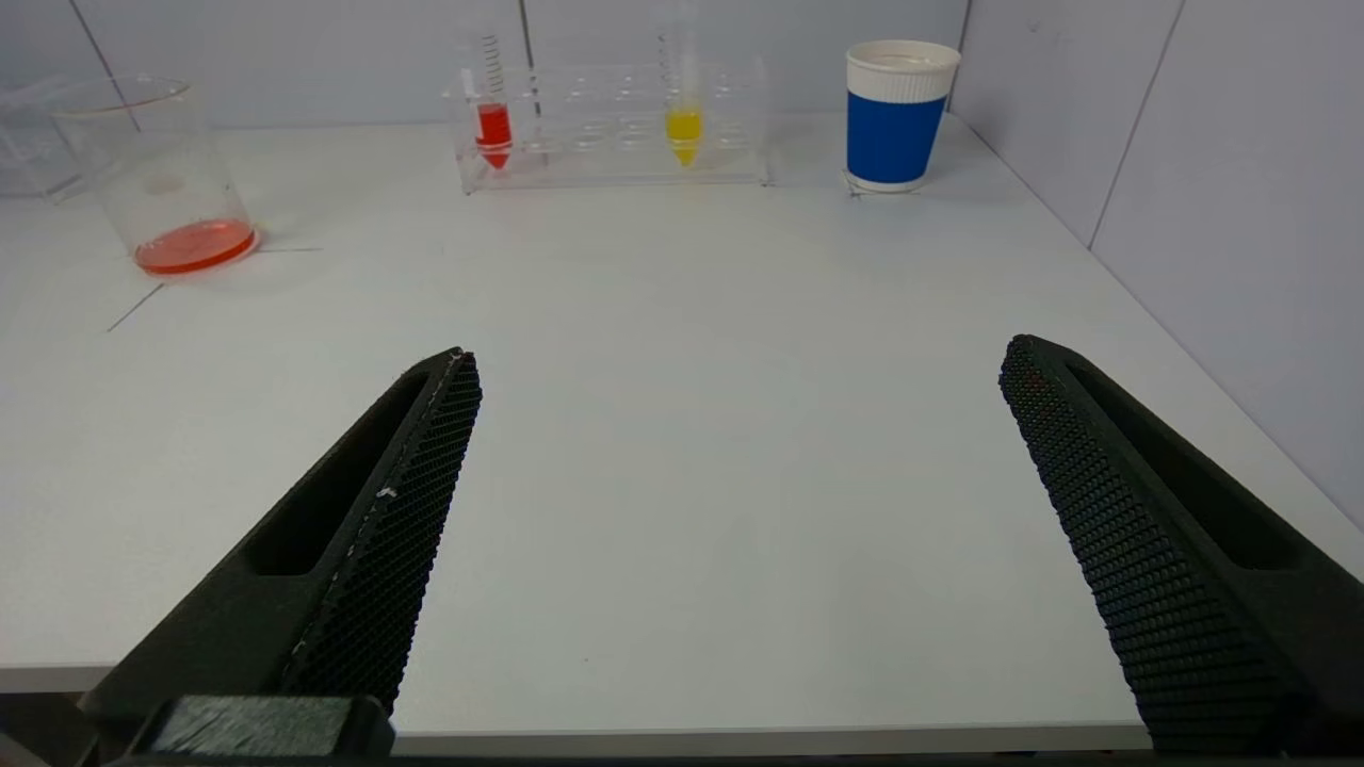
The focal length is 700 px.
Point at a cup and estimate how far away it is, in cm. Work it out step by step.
Pixel: (902, 70)
Opposite edges: (848, 116), (941, 116)
Apparent size = 941 − 848 = 93 px
True size ≈ 6.3 cm
Depth = focal length × true size / apparent size = 700 × 6.3 / 93 = 47.4 cm
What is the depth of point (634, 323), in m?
0.390
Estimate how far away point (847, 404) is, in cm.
33.1
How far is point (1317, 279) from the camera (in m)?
0.281
